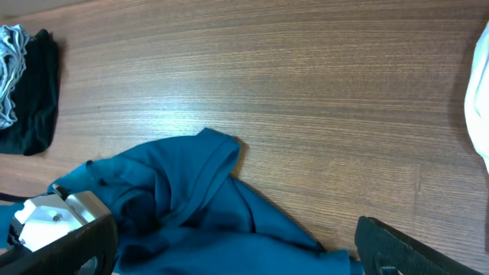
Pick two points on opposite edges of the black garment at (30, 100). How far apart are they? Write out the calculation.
Physical size ≈ 25.8 cm
Opposite edges: (23, 154), (41, 30)
Size in the image = √((41 - 23)² + (154 - 30)²) = 125 px
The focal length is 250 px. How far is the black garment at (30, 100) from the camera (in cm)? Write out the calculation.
Distance from the camera = focal length · physical size / size in the image = 250 · 25.8 / 125 = 51.6 cm
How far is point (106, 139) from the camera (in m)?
0.439
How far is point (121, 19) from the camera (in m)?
0.466
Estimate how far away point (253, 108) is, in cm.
34.7
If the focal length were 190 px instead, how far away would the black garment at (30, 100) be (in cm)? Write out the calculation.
Distance from the camera = focal length · physical size / size in the image = 190 · 25.8 / 125 = 39.2 cm
